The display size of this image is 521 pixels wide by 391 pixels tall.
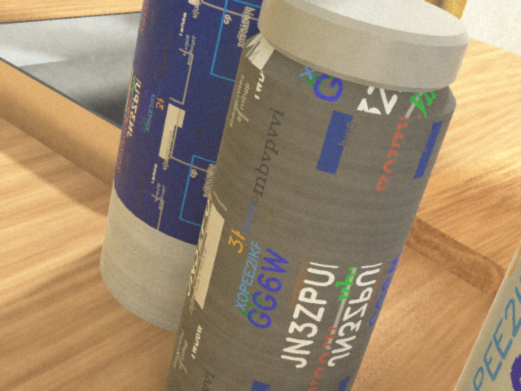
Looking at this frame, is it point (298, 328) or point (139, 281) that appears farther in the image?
point (139, 281)

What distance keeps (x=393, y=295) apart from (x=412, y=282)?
0.75 inches

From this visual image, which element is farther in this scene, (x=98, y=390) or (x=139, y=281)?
(x=139, y=281)

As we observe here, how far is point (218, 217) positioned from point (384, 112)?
0.059 meters

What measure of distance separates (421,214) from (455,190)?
50 mm

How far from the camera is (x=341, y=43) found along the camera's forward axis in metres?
0.188

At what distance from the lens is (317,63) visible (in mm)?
192

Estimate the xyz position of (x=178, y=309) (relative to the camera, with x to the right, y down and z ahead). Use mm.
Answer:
(-31, 43, 298)

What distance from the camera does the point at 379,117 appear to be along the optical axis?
193mm

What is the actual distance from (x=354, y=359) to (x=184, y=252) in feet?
0.260

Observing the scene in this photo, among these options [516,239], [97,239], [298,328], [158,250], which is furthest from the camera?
[516,239]

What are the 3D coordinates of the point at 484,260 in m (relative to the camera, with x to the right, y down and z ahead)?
(0.109, 0.031, 0.382)

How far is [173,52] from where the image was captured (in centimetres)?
26.3

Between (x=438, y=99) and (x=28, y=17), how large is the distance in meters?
0.464

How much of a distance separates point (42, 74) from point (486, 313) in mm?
303

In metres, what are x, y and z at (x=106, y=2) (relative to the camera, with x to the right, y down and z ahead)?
(-0.134, -0.168, 0.682)

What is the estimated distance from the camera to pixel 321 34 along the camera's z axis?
0.189 meters

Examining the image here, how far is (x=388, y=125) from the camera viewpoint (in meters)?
0.194

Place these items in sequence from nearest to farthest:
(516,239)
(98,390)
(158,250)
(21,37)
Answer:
(98,390)
(158,250)
(516,239)
(21,37)

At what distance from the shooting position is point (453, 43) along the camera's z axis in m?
0.195

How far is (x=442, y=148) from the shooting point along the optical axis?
55.4 cm

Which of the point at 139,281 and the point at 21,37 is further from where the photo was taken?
the point at 21,37

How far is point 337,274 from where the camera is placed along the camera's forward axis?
0.702 ft
